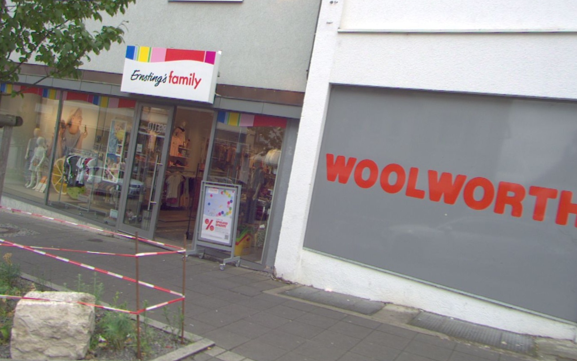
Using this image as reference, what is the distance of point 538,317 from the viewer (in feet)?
17.5

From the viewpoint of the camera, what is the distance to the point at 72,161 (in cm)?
932

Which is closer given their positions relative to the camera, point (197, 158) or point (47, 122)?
point (47, 122)

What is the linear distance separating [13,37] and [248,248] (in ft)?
17.5

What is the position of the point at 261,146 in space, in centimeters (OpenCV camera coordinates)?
(-118, -136, 1870)

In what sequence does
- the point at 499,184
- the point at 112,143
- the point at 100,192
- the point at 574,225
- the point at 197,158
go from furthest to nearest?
the point at 197,158 > the point at 100,192 > the point at 112,143 > the point at 499,184 > the point at 574,225

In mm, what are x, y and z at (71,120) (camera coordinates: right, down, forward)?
(-5460, -1435, 10901)

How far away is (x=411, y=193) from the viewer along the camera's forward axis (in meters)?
6.07

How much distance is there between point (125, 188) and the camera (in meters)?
8.49

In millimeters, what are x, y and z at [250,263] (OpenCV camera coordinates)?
(-636, 1312, 7241)

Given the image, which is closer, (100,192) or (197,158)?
(100,192)

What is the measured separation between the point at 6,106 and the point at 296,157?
8.07 m

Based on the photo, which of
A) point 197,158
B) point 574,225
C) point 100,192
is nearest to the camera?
point 574,225

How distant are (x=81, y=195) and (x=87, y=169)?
1.54 meters

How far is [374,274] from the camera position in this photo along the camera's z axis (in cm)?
626

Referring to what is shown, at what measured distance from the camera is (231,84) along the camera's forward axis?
7860mm

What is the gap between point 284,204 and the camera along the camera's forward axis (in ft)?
23.2

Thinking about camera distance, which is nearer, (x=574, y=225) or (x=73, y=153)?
(x=574, y=225)

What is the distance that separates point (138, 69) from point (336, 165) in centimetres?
399

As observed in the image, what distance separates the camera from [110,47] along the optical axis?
425 cm

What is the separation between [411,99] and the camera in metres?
6.16

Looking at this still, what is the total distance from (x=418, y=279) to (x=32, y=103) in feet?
34.0

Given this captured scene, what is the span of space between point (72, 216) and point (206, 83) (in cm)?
428
